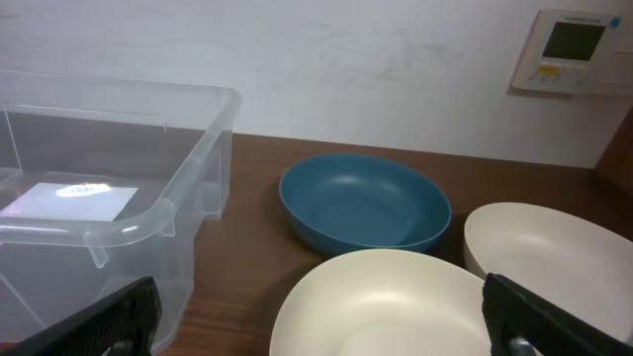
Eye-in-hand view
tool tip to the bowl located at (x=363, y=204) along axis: 312 millimetres
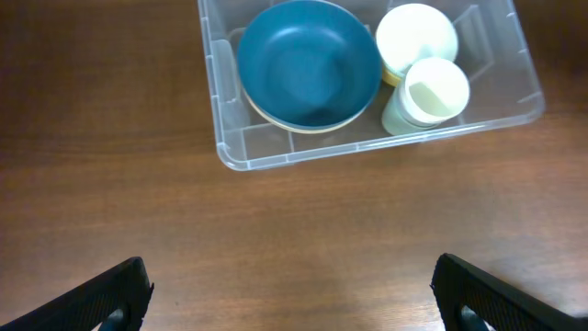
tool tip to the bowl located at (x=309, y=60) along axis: 423 millimetres
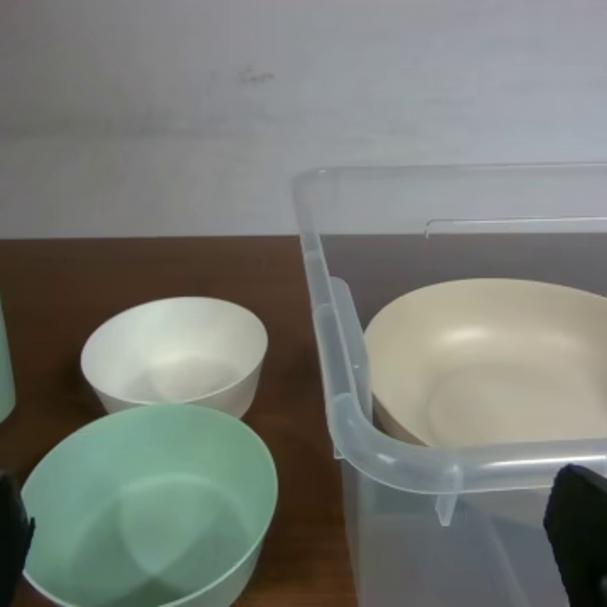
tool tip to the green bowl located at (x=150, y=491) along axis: 158 millimetres
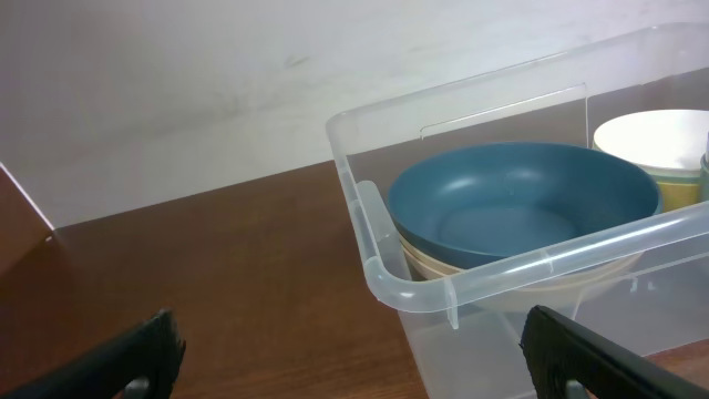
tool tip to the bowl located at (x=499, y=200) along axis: 260 millimetres
